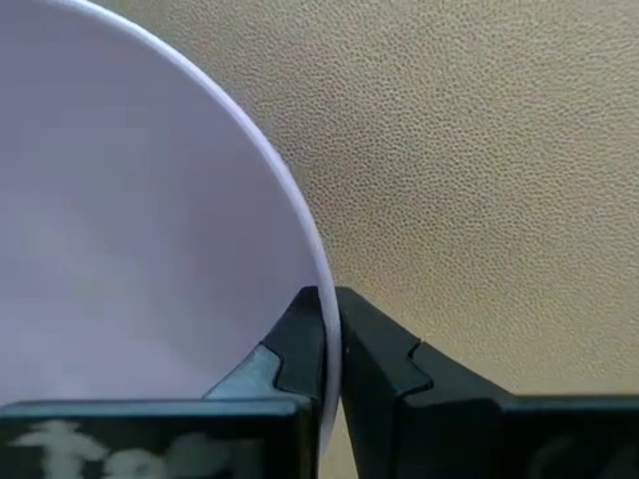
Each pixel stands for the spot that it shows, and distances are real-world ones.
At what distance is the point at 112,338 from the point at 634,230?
0.17 m

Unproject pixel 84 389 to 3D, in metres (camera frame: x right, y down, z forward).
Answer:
(-0.073, 0.046, 0.129)

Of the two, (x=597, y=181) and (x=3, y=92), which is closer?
(x=3, y=92)

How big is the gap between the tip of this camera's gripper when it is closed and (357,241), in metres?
0.05

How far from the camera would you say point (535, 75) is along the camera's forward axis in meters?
0.14

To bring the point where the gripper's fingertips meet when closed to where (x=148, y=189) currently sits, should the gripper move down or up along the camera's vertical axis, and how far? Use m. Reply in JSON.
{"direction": "up", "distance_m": 0.031}

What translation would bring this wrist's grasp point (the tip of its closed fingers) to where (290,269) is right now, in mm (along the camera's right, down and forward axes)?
(-12, -10, -1)

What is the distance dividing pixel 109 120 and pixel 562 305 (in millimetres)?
155

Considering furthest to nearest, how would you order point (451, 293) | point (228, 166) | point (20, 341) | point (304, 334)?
point (451, 293)
point (20, 341)
point (228, 166)
point (304, 334)

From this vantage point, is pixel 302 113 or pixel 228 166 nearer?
pixel 228 166

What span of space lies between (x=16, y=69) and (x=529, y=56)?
14.7 centimetres

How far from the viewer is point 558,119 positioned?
0.14m

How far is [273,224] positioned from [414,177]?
65 millimetres

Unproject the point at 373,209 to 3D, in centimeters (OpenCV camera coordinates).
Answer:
(1.9, -1.1, 15.5)

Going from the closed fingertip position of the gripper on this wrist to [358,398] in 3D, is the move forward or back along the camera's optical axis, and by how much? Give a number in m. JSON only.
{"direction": "back", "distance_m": 0.029}

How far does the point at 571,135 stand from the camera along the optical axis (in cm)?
14.2

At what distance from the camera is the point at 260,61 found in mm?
150

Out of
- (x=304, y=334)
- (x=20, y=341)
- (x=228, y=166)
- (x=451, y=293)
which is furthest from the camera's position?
(x=451, y=293)

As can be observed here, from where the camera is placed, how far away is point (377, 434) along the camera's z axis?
7.1cm

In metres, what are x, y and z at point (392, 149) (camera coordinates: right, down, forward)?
(0.025, -0.031, 0.150)

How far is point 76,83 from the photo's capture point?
103mm

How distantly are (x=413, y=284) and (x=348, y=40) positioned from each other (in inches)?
3.45

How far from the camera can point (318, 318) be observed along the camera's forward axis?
8.6cm

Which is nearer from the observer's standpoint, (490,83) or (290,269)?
(290,269)

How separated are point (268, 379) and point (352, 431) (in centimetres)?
3.5

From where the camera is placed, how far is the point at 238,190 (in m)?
0.11

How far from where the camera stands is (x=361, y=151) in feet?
0.50
